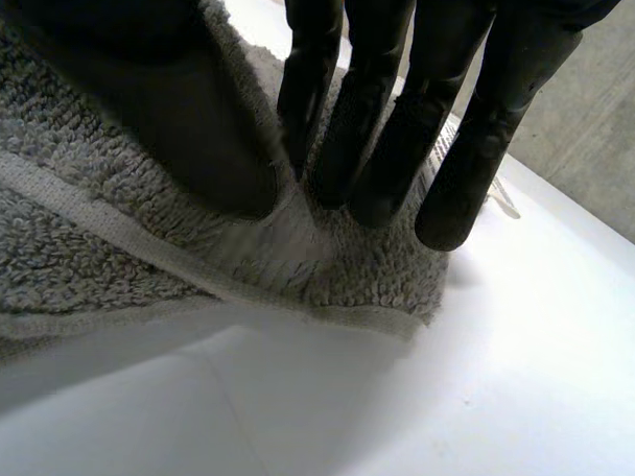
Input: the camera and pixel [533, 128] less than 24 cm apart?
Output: no
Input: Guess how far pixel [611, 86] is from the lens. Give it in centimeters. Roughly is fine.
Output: The depth is 49 cm.
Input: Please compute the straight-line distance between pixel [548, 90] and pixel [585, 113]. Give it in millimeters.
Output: Best guess: 56 mm.
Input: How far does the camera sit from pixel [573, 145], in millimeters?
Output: 520 mm.
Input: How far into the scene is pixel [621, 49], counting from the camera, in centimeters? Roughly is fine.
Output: 48 cm or so.
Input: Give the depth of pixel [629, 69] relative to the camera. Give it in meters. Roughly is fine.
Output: That's 0.47 m.
